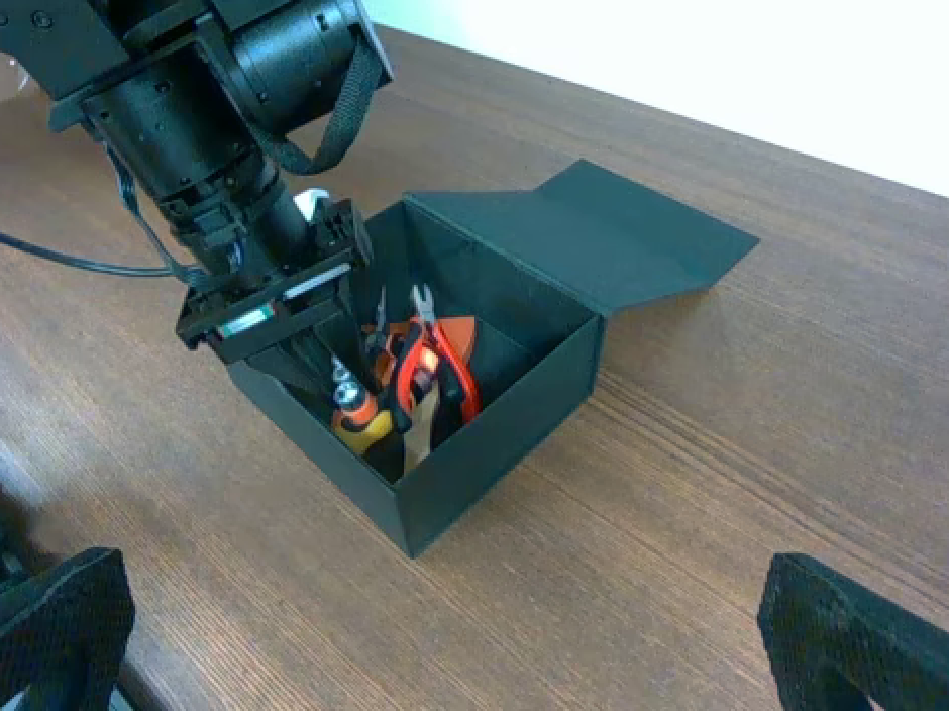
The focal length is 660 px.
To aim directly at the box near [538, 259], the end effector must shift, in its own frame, down.
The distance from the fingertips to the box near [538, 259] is 0.392 metres.
